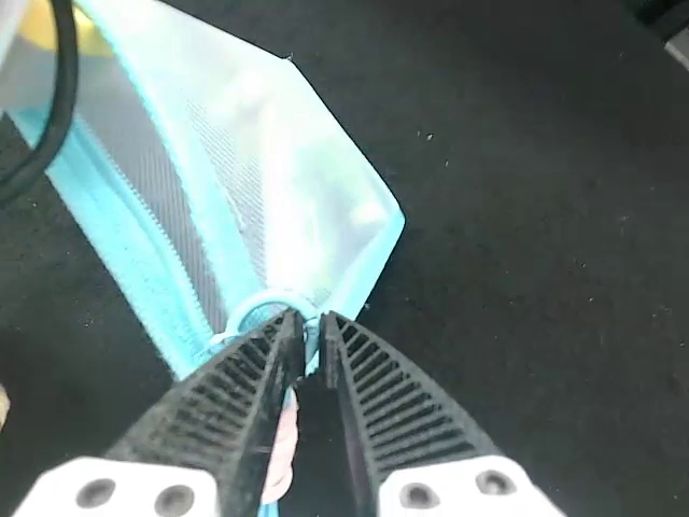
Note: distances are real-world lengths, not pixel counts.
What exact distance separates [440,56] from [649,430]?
0.947 ft

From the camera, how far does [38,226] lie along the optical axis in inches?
11.19

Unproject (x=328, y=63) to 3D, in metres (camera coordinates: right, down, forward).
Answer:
(-0.007, -0.136, 0.350)

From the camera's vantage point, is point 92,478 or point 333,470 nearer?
point 92,478

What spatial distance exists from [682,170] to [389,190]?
0.227 m

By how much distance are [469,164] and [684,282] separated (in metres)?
0.170

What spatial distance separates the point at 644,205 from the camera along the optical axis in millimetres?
352

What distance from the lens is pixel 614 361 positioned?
0.315 meters

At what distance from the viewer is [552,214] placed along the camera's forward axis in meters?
0.339

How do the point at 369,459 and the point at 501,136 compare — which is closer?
the point at 369,459

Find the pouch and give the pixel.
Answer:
(270, 183)

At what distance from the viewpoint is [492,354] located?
0.304m

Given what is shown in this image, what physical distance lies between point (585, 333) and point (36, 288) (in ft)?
1.096

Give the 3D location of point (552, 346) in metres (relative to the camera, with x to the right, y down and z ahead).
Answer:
(0.137, 0.060, 0.312)

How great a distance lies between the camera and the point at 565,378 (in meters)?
0.307

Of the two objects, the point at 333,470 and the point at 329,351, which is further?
the point at 333,470

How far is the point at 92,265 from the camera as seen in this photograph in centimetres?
28.4

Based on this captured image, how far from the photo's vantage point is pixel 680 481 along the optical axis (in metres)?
0.299
